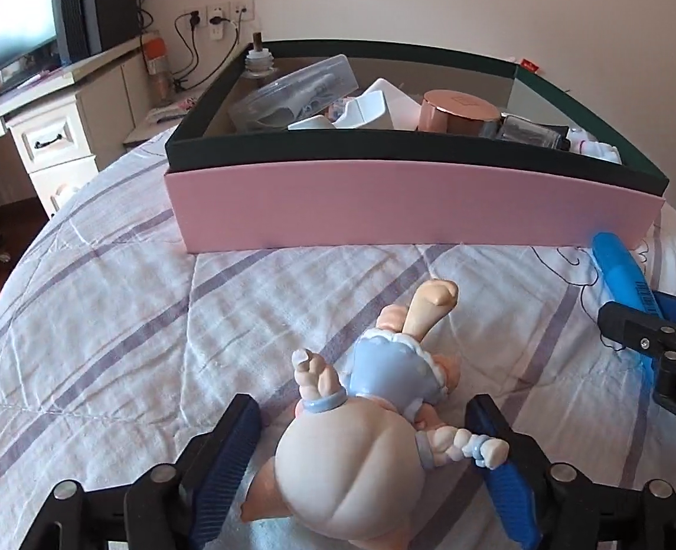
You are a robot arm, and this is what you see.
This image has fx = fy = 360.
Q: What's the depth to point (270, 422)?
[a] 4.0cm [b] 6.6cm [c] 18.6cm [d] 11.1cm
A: [d] 11.1cm
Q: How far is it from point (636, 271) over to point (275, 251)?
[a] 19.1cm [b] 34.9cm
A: [a] 19.1cm
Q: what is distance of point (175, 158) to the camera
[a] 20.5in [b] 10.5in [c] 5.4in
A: [c] 5.4in
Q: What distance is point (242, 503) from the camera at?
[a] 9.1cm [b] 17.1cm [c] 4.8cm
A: [a] 9.1cm
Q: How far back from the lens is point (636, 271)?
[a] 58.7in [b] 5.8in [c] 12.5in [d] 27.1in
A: [b] 5.8in
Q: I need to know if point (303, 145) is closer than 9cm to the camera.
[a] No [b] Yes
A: [a] No
